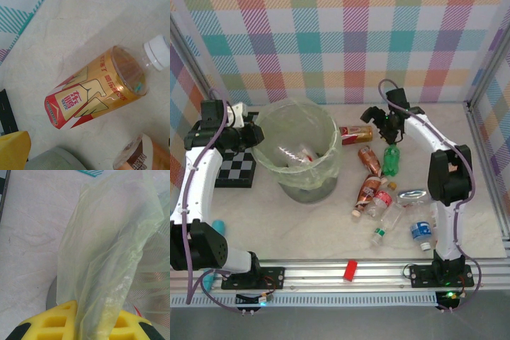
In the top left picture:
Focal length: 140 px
Question: The white cap @ <159, 51> right of the gripper?
Answer: Yes

Question: How far is the brown bottle @ <151, 156> from the fingertips, broken down into sideways, up-down and forward-back?
Answer: Right 5.4 centimeters / down 5.4 centimeters / forward 2.6 centimeters

Question: Vertical misalignment, gripper frame, to the white cap @ <159, 51>: how much and which way?
Answer: Up 4.6 centimeters

